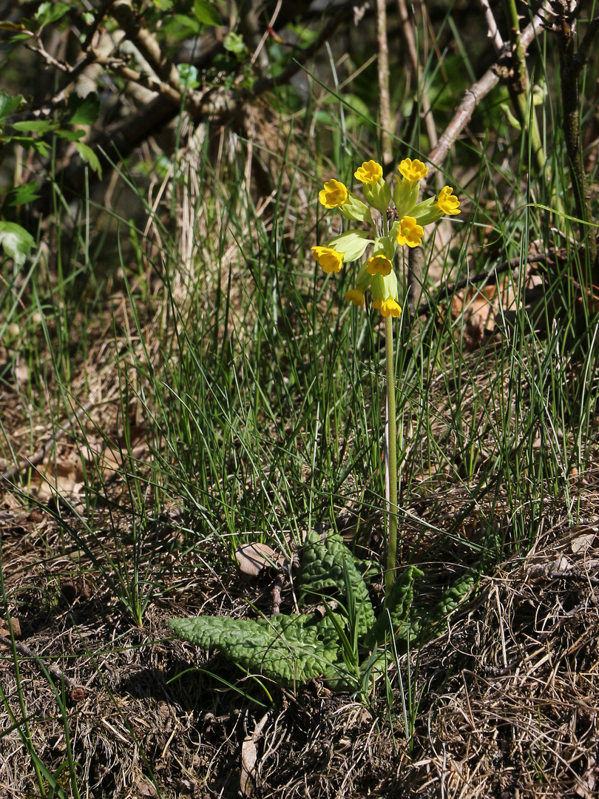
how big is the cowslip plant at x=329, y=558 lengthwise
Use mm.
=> approx. 192 mm
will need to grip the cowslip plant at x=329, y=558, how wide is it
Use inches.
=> approx. 4.4 in
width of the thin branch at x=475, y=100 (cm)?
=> approx. 0.8 cm
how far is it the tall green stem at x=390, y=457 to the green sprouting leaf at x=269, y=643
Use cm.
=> approx. 8.1 cm
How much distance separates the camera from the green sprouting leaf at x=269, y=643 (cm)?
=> approx. 33.6 cm
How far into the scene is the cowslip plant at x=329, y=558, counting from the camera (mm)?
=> approx. 357 mm
